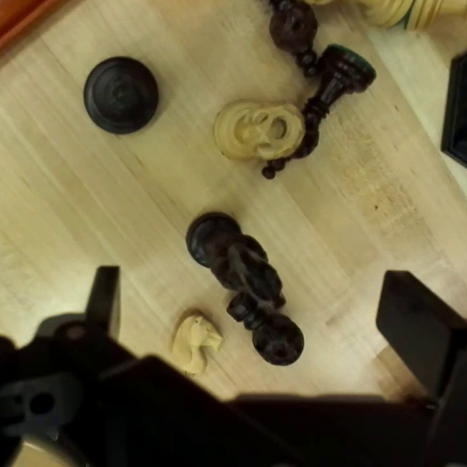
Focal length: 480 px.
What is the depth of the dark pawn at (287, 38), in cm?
22.2
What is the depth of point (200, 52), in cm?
23.6
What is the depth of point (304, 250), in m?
0.264
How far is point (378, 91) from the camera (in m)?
0.249
